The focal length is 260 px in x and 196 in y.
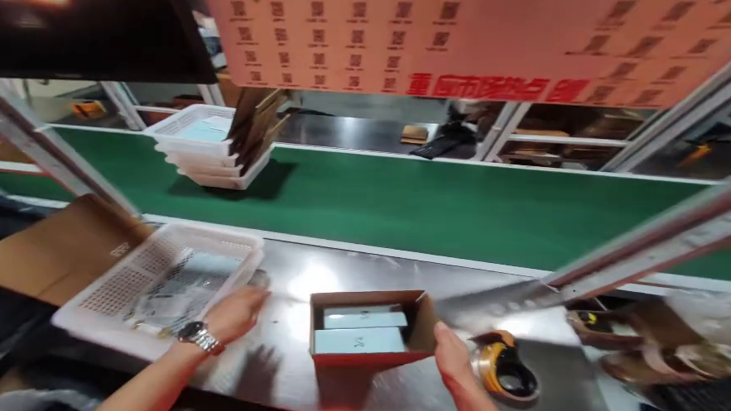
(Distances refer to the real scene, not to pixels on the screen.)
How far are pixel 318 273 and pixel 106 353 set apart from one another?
0.714 meters

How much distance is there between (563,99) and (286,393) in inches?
34.58

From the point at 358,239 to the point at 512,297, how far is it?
65.8 centimetres

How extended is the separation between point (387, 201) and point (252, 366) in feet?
3.427

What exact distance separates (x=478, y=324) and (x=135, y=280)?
0.975 meters

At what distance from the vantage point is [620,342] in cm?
79.0

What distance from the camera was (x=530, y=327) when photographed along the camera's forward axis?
767 mm

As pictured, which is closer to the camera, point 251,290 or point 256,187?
point 251,290

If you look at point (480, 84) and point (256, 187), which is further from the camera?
point (256, 187)

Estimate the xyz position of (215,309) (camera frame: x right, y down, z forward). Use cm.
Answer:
(-23.5, 21.4, 35.0)

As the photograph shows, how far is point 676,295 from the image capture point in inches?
30.71

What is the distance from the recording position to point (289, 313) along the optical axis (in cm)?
64.5

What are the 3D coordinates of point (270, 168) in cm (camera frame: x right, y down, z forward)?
(-47.2, -23.4, 126.8)

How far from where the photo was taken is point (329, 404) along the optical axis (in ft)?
1.662

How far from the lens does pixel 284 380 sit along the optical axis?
0.528m

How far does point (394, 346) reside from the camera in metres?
0.496

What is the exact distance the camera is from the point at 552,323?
2.580 feet

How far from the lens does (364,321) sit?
534 millimetres

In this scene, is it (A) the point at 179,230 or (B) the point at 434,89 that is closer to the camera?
(B) the point at 434,89

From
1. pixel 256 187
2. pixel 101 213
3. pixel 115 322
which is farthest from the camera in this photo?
pixel 256 187

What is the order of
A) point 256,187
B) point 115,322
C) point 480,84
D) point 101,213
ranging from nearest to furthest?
point 480,84 → point 115,322 → point 101,213 → point 256,187

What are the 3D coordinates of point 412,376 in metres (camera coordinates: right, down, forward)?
(0.112, 0.541, 0.574)

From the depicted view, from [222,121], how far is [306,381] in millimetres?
1269
